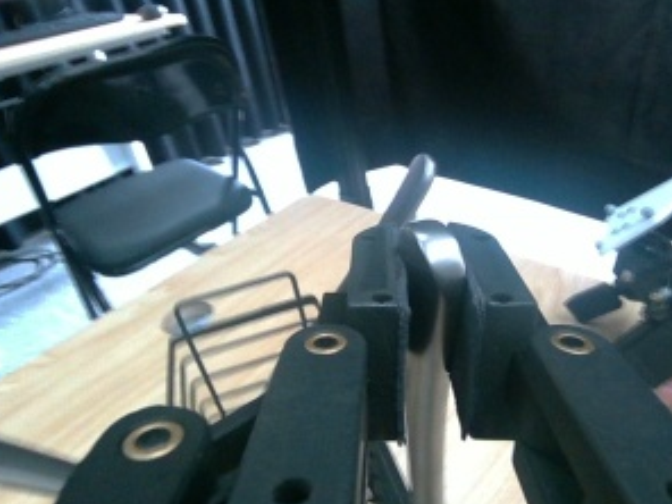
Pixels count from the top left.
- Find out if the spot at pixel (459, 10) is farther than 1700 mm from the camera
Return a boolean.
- false
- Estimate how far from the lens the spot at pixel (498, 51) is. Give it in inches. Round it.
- Depth: 48 in.
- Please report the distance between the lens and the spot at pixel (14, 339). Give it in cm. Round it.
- Its depth is about 157 cm.
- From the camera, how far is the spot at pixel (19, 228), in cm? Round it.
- Approximately 197 cm.
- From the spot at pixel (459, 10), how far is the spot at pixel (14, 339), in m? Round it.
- My estimate is 1.60 m.
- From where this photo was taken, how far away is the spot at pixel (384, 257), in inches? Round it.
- Maybe 4 in.
